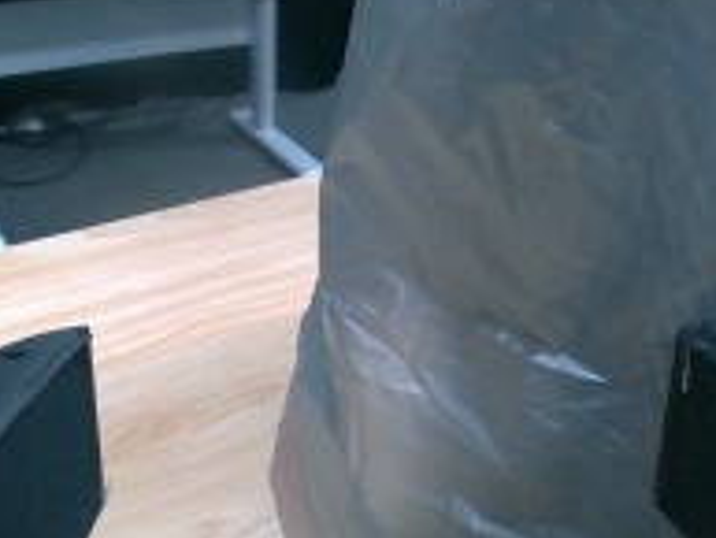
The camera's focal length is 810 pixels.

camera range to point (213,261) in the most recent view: 0.5 meters.
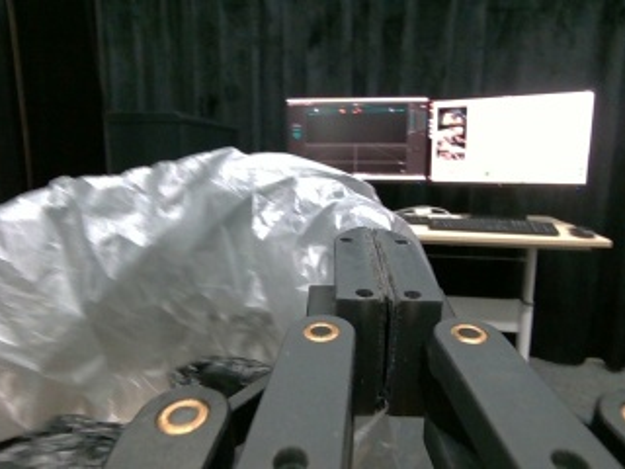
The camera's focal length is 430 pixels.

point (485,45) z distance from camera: 1.8 meters.
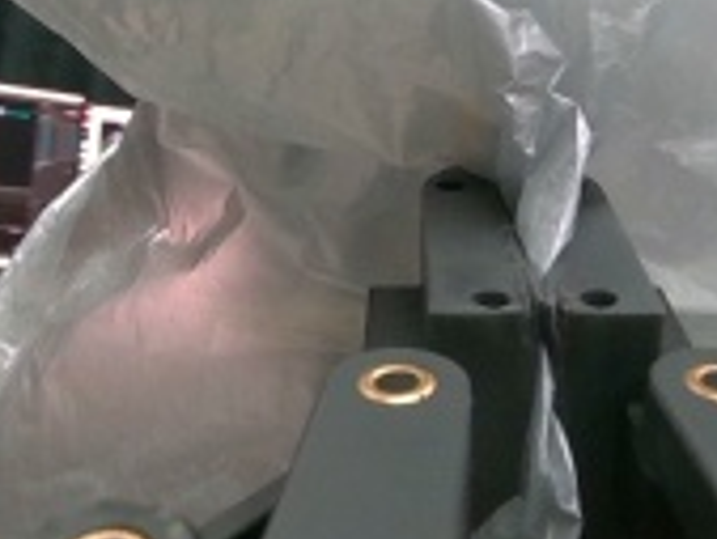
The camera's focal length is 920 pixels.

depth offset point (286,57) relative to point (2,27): -1.9 meters.
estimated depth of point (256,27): 0.1 meters.
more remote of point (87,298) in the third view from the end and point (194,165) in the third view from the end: Point (194,165) in the third view from the end.
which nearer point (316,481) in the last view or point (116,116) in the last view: Point (316,481) in the last view.
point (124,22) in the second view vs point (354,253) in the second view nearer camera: Point (354,253) in the second view.
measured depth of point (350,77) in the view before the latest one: 2.0 meters.
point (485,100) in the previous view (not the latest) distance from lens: 1.7 meters.
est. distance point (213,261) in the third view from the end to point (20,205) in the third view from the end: 1.4 meters.
